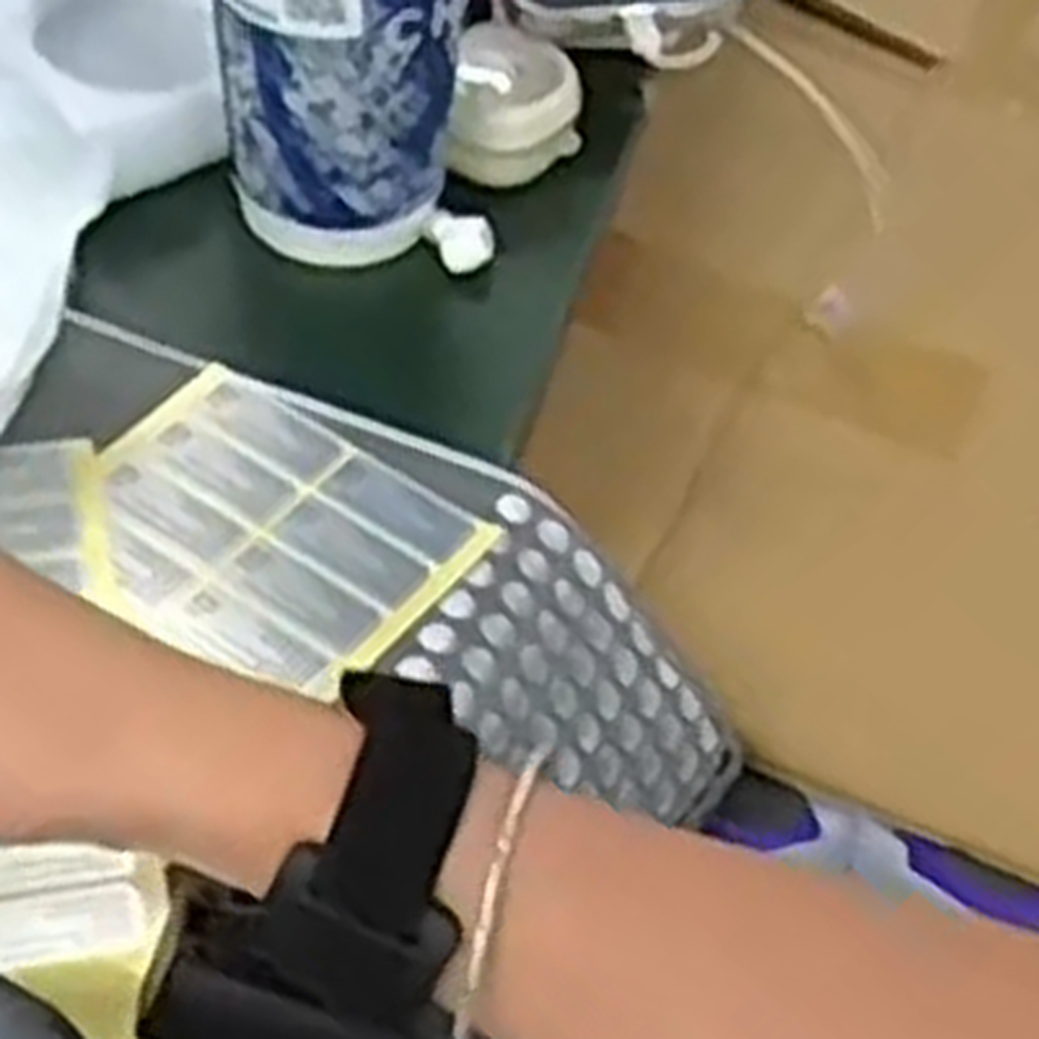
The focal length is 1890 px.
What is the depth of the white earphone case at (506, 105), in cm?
60.5
